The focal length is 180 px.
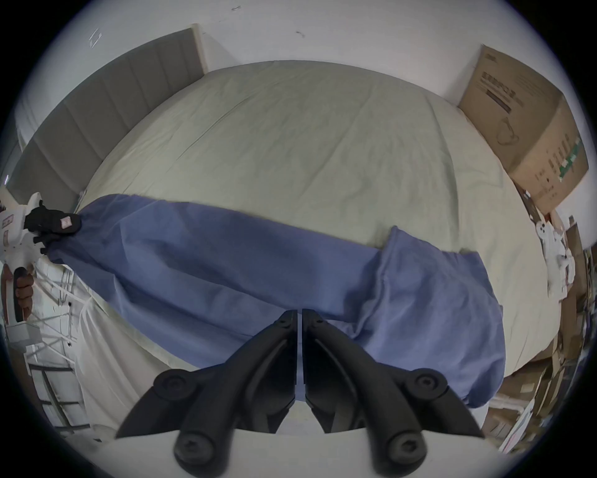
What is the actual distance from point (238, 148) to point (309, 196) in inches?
6.08

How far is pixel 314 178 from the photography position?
224mm

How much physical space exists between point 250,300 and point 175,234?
133mm

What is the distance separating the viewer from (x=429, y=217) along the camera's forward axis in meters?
0.199

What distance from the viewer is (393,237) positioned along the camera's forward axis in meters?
0.182

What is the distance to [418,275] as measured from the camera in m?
0.167

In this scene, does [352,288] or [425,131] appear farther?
[425,131]

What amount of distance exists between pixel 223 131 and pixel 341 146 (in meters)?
0.226

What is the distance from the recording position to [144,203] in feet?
0.710

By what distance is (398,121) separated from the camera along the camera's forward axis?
0.304 metres

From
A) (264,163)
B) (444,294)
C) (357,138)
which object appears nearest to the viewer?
(444,294)

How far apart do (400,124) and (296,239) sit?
364 mm

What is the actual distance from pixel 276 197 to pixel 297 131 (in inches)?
5.90

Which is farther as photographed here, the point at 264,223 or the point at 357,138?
the point at 357,138

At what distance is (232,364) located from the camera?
0.167ft

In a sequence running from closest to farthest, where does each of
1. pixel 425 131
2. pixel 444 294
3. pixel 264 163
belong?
1. pixel 444 294
2. pixel 264 163
3. pixel 425 131

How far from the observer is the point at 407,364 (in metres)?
0.130

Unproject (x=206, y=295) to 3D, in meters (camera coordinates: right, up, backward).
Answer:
(-0.098, -0.059, -0.165)

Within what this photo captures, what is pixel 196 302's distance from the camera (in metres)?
0.162

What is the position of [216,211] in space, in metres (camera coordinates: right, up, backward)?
(-0.103, 0.035, -0.205)

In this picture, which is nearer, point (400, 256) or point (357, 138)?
point (400, 256)

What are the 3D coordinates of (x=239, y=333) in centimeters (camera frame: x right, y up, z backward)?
(-5.8, -9.3, -15.2)

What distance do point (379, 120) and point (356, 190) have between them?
0.756 ft
